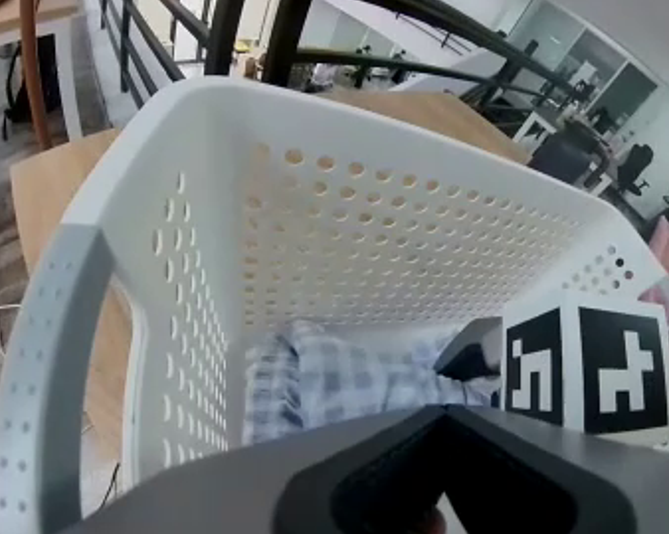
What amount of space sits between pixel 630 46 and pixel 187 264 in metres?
6.42

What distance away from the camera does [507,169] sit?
168 millimetres

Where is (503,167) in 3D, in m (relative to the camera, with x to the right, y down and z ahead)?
(0.107, -0.068, 0.168)

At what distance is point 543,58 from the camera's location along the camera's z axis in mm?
3824

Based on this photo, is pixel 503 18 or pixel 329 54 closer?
pixel 329 54

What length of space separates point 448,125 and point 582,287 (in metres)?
0.67

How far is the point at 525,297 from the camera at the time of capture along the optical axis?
0.925ft

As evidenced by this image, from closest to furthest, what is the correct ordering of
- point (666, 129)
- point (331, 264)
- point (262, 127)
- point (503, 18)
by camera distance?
1. point (262, 127)
2. point (331, 264)
3. point (666, 129)
4. point (503, 18)

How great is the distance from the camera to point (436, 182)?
0.576 ft

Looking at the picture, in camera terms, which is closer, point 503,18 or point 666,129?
point 666,129

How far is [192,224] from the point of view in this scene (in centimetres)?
16.2

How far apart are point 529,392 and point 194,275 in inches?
7.10

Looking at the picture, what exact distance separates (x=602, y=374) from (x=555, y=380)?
2.1cm

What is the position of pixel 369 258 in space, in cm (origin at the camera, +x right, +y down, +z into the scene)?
(2.5, -0.7, 22.0)

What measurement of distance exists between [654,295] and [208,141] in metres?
0.33

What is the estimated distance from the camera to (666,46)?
6.809 ft

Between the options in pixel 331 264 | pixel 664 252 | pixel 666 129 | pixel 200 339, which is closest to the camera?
pixel 200 339

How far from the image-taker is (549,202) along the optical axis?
0.19 metres

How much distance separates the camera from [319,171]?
165 mm

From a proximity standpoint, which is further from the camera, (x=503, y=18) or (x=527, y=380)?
(x=503, y=18)

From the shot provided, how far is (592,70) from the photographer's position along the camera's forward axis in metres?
3.29

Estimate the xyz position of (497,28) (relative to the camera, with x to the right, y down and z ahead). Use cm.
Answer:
(265.3, -455.7, 406.6)

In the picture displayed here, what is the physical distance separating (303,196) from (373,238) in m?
0.06
